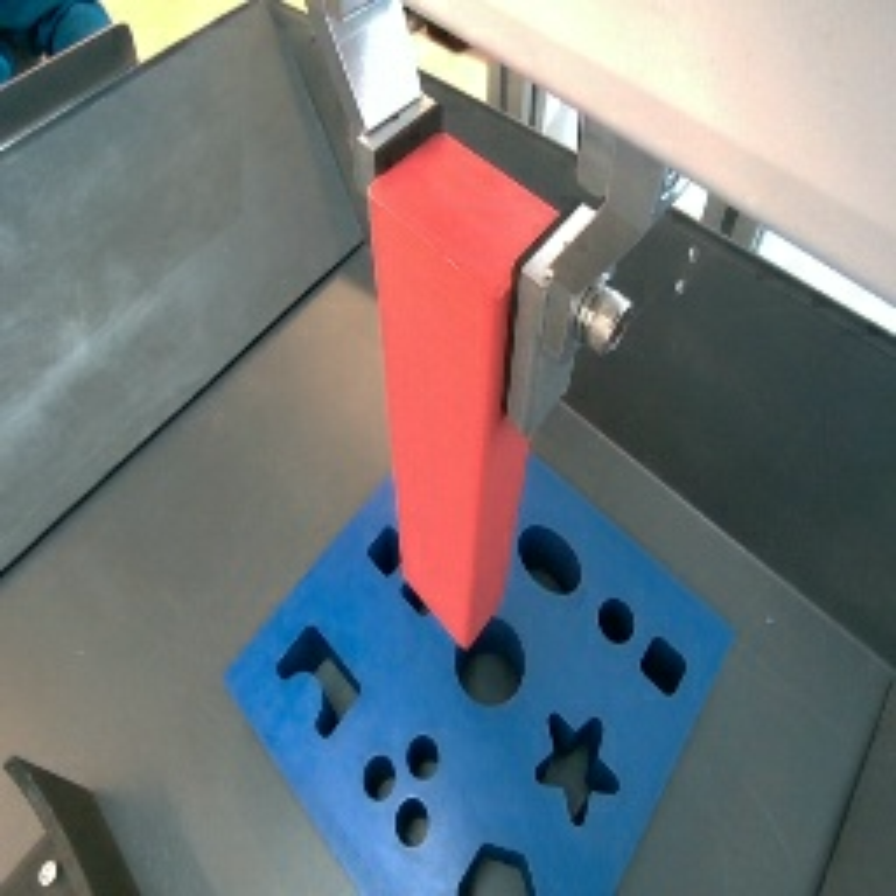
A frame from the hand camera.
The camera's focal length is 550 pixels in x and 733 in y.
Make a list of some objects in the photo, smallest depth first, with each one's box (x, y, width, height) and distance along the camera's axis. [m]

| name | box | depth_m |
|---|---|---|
| black metal bracket | [0, 756, 140, 140] | 0.296 |
| blue board with holes | [228, 458, 504, 438] | 0.307 |

